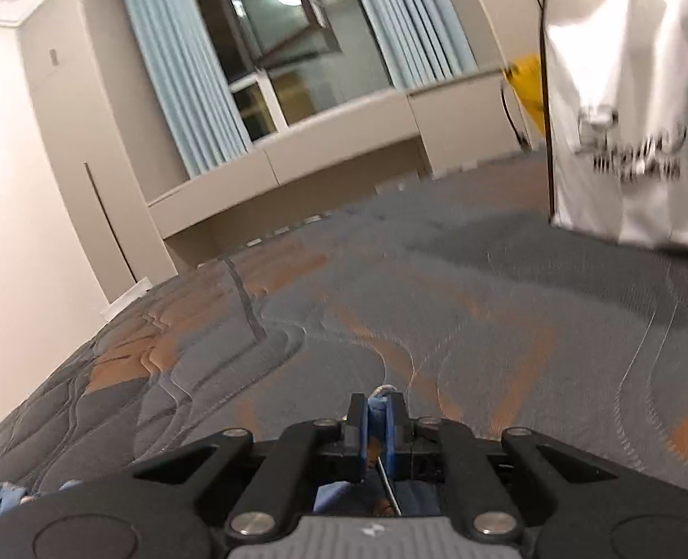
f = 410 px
From the camera's point of view, which is nearer: the spot at column 587, row 471 or the spot at column 213, row 230?
A) the spot at column 587, row 471 B) the spot at column 213, row 230
-> A) the spot at column 587, row 471
Need depth of the spot at column 152, row 342 from the camera.
A) 50 centimeters B) 77 centimeters C) 33 centimeters
-> B) 77 centimeters
At what distance from the camera does the spot at column 643, row 23 appear?
A) 51 centimeters B) 27 centimeters
-> B) 27 centimeters
checking depth order, the spot at column 92, row 516 or the spot at column 479, row 34 nearer the camera?
A) the spot at column 479, row 34 B) the spot at column 92, row 516
-> B) the spot at column 92, row 516
Please compute the straight-line distance between the spot at column 213, row 230 and the spot at column 92, row 516.
A) 417 centimeters B) 231 centimeters C) 128 centimeters
-> B) 231 centimeters
Looking at this photo, what's the depth of the spot at column 131, row 169?
A) 288 centimeters B) 188 centimeters
-> B) 188 centimeters
Determine the distance from the spot at column 479, row 34 to the spot at column 587, row 471.
A) 354 centimeters B) 215 centimeters
-> B) 215 centimeters
